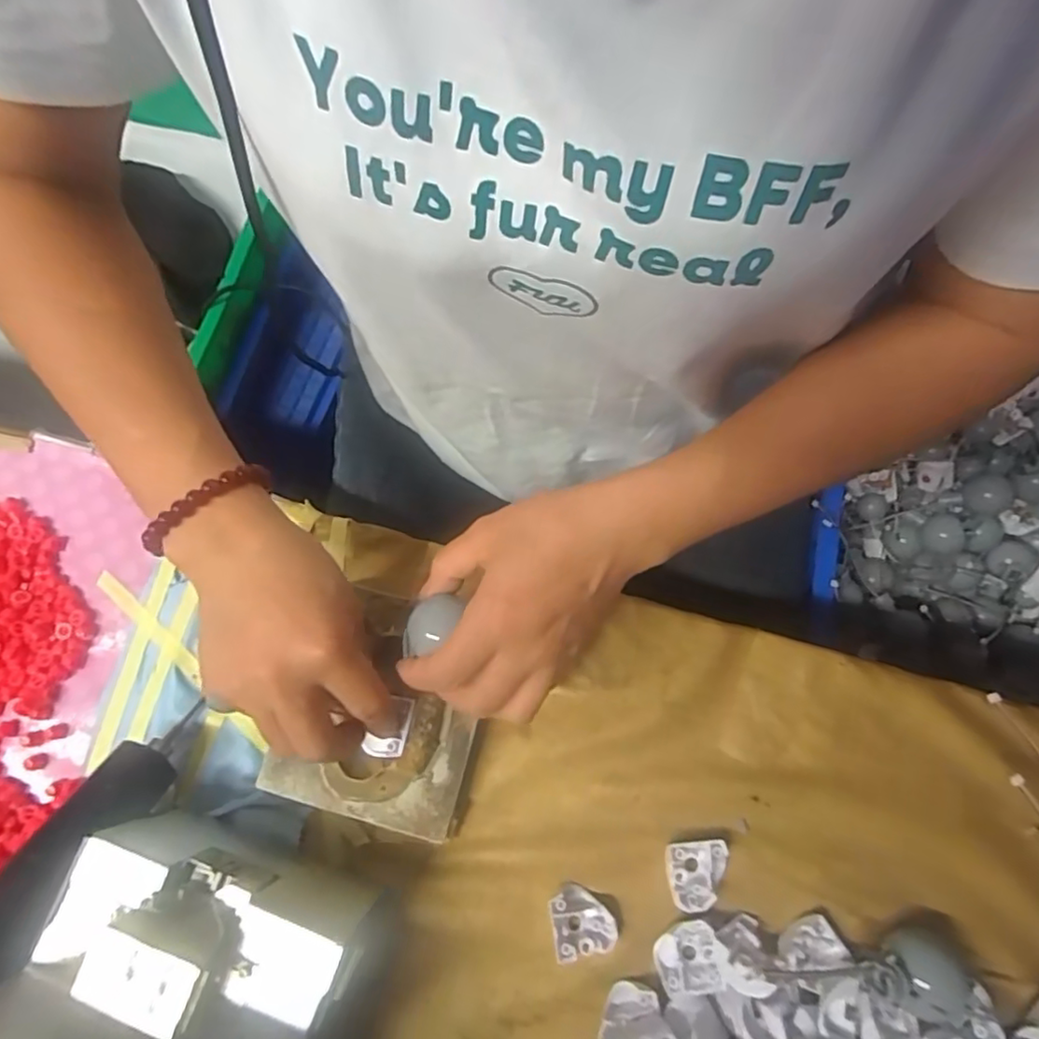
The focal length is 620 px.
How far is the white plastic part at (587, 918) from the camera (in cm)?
32.0
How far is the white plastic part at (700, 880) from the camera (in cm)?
32.3
